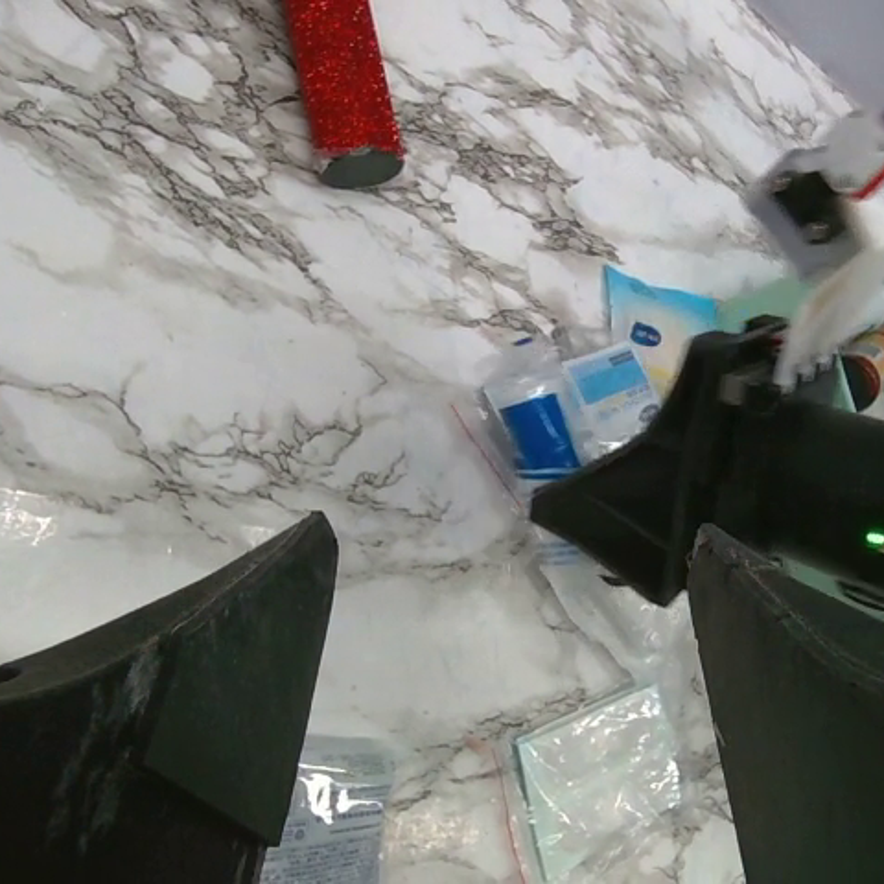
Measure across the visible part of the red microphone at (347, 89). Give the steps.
Actual span ≈ 3.8 cm
Edges: (302, 99), (385, 81)
Span in pixels = √((385 − 302)² + (99 − 81)²) = 85 px
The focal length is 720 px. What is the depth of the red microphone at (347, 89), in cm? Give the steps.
Distance = focal length × actual span ÷ span in pixels = 720 × 3.8 ÷ 85 = 32.2 cm
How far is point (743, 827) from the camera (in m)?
0.11
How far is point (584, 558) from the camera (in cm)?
38.6
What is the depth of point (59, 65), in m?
0.28
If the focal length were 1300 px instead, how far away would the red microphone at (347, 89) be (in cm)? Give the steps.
Distance = focal length × actual span ÷ span in pixels = 1300 × 3.8 ÷ 85 = 58.1 cm
